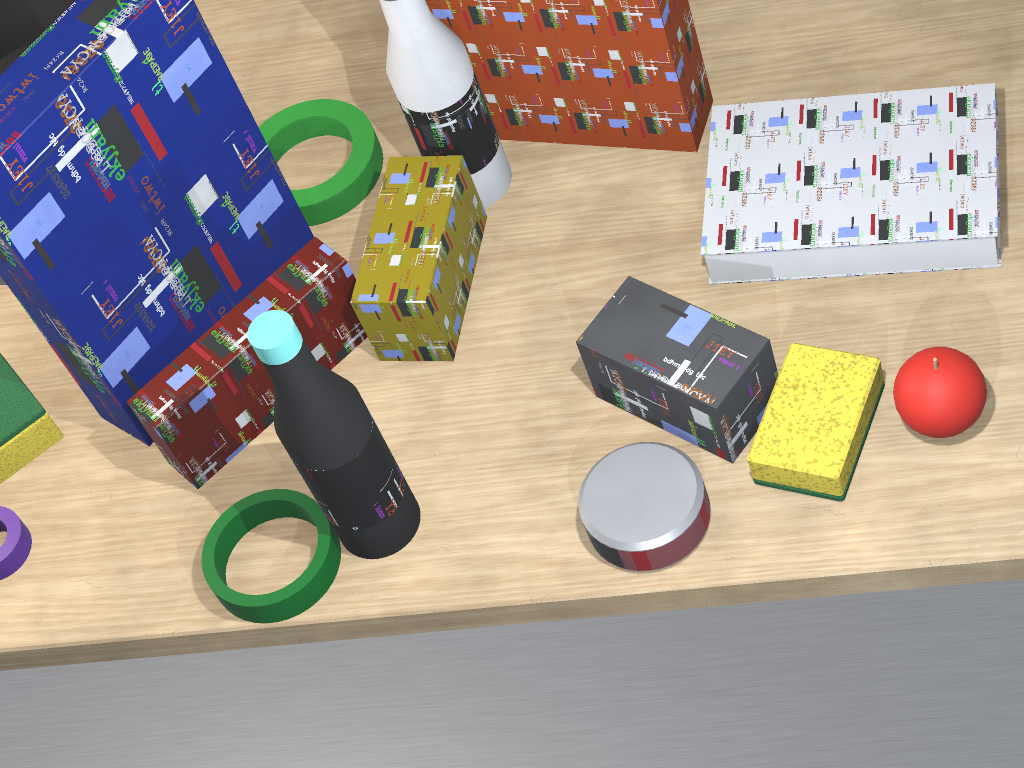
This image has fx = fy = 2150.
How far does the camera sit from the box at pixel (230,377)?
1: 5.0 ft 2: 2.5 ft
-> 1
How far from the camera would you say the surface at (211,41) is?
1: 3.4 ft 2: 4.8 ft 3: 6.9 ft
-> 2
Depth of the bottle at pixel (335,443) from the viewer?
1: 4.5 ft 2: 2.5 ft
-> 1
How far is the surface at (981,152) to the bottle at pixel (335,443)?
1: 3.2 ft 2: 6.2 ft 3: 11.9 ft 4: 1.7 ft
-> 4
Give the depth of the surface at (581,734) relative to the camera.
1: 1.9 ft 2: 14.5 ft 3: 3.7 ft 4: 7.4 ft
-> 4
